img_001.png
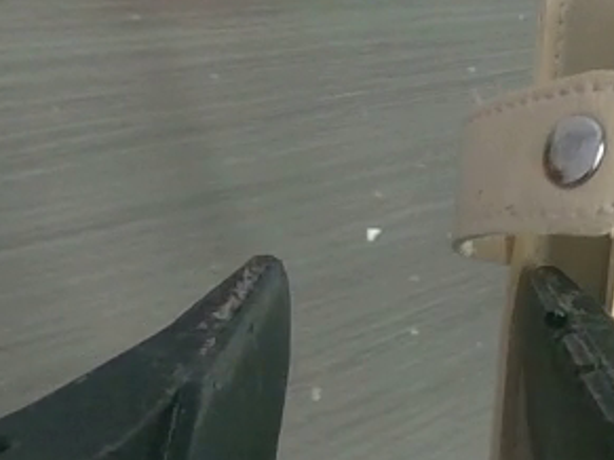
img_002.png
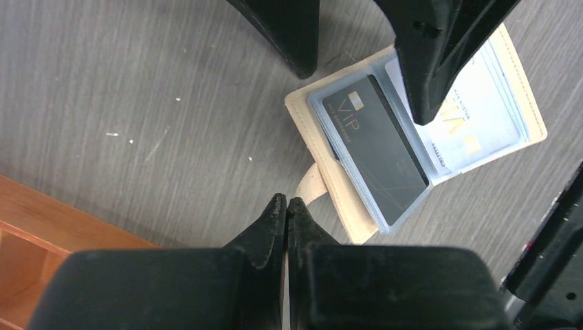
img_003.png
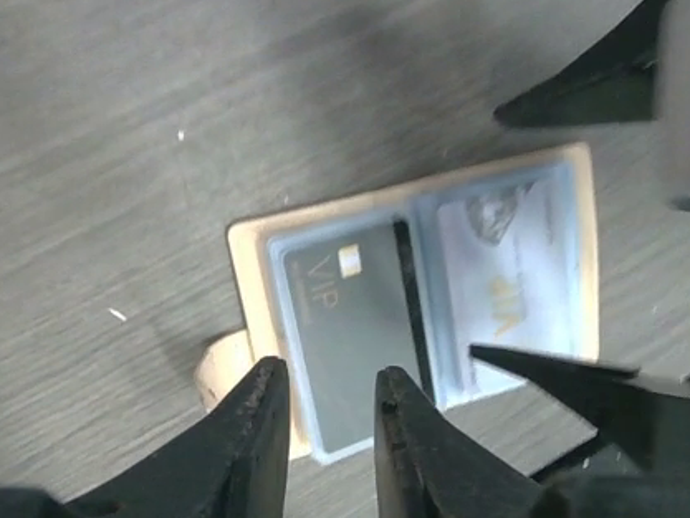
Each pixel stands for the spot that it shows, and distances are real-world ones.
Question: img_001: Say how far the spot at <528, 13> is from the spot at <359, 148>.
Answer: I'd say 0.231m.

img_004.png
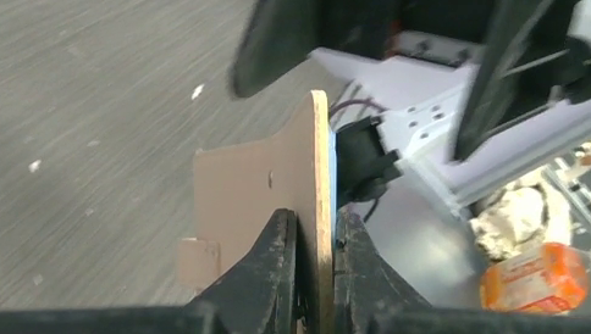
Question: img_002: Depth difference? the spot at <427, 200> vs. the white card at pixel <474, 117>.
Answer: It's 0.030m farther away.

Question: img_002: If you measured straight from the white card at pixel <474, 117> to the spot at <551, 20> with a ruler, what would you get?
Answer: About 0.076m.

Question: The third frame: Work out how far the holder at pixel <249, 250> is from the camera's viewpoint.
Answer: It's 0.271m away.

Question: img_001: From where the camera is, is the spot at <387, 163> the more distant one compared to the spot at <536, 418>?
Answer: Yes

